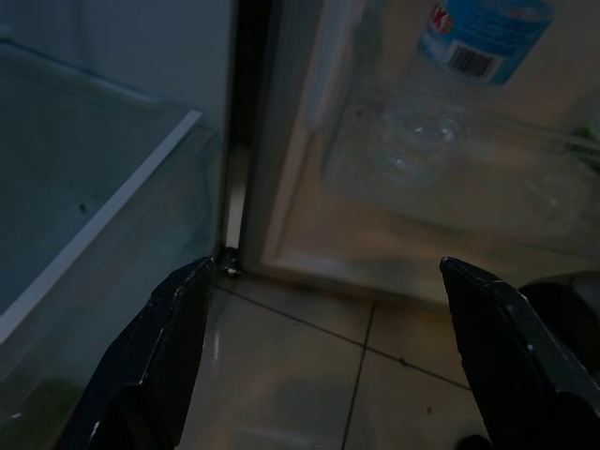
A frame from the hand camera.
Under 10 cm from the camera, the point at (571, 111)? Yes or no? no
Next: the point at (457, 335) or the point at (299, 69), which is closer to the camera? point at (457, 335)
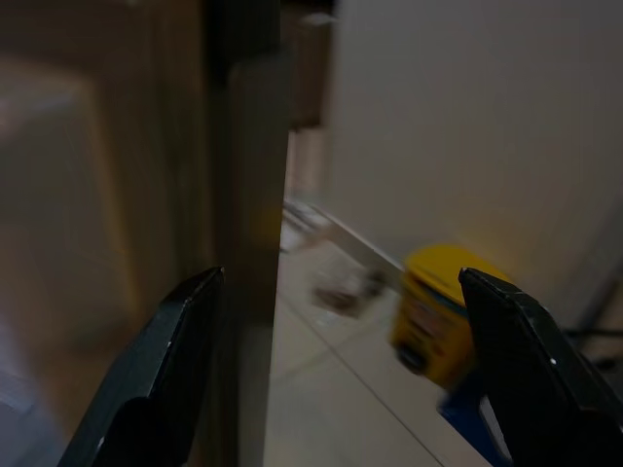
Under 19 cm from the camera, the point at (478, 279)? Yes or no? yes
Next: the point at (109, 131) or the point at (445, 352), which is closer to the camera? point at (109, 131)
